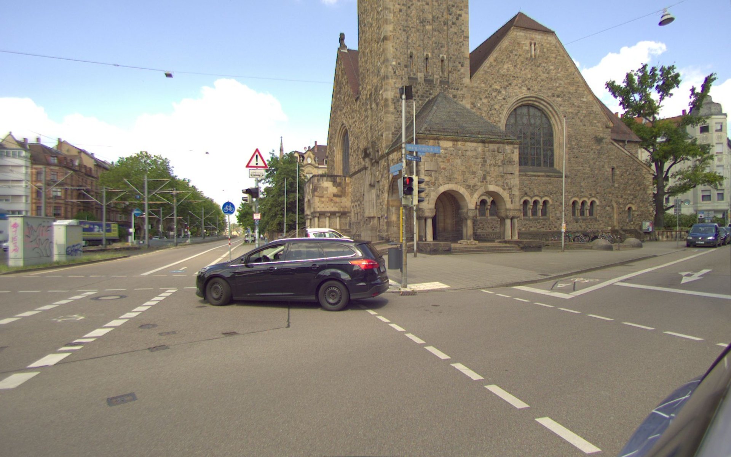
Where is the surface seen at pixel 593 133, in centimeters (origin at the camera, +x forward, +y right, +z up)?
(3457, 2134, 802)

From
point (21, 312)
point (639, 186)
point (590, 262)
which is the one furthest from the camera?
point (639, 186)

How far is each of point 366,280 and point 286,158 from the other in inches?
1857

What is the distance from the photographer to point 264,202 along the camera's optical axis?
50.1 m

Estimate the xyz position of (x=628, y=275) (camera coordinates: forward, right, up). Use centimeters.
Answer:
(1231, 872, -162)

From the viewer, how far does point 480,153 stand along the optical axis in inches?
906

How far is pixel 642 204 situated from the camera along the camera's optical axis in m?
37.3

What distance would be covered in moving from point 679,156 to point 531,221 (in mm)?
37256

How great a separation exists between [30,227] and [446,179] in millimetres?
20201

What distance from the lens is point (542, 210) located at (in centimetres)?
3295

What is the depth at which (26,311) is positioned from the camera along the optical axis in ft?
24.9

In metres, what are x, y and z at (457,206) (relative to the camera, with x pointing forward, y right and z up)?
(28.62, 7.36, 1.25)

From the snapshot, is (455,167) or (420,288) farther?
(455,167)

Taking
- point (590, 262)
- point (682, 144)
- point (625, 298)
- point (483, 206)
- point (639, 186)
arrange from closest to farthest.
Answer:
point (625, 298), point (590, 262), point (483, 206), point (639, 186), point (682, 144)

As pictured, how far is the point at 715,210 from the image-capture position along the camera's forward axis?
169 feet

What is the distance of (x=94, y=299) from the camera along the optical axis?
8.95m

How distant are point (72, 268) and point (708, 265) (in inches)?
1050

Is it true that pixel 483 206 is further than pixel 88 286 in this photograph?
Yes

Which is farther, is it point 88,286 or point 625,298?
point 88,286

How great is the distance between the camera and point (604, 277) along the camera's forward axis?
1230cm

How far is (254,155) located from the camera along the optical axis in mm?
13863

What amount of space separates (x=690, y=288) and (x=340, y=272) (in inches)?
357

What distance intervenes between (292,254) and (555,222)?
31192 mm
